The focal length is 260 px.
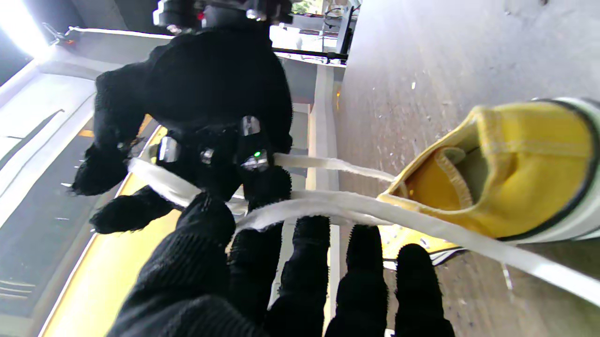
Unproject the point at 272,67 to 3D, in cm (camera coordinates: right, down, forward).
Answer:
(-1.0, -6.1, 13.7)

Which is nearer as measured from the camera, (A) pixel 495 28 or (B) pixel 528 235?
(B) pixel 528 235

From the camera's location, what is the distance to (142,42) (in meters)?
0.969

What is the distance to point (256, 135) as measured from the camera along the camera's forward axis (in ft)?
0.427

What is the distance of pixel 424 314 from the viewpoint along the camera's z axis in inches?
3.73

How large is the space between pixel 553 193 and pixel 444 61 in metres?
0.222

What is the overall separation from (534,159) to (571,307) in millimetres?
80

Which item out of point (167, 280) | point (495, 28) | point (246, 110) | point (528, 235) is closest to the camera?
point (167, 280)

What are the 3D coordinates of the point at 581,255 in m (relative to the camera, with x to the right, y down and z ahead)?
(0.132, 0.034, 0.113)

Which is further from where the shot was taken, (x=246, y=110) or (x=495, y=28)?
(x=495, y=28)

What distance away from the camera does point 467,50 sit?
22.3 cm

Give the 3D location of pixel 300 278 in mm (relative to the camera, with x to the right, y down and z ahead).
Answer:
(4, 40, 105)

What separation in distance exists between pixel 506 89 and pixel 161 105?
22.0 centimetres

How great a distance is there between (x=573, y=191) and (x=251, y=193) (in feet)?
0.417

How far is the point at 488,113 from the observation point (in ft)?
0.313

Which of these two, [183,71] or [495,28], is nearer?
[183,71]

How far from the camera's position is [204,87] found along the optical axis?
128mm

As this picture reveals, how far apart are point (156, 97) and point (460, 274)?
22.4 cm

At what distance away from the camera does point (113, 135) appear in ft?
0.418

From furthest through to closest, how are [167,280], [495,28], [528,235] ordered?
[495,28], [528,235], [167,280]

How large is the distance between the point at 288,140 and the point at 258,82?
37 mm

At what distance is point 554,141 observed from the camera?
87mm

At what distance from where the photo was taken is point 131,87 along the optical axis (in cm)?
12.9
